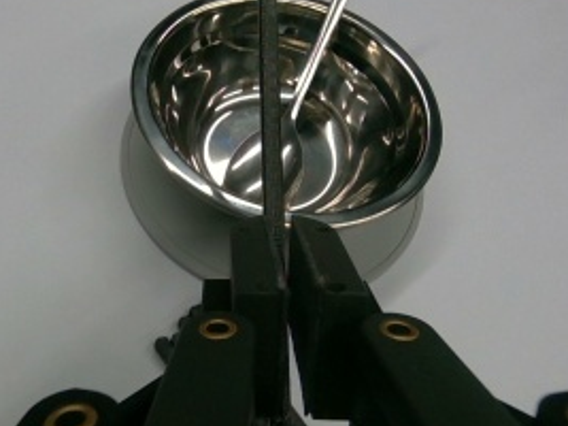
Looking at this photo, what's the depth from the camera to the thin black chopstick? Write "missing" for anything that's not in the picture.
Around 0.114 meters.
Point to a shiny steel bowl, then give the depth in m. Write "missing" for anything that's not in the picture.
(147, 69), 0.191 meters
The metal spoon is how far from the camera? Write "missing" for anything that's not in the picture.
Around 0.234 meters.
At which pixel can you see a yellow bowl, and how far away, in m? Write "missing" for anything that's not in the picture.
missing
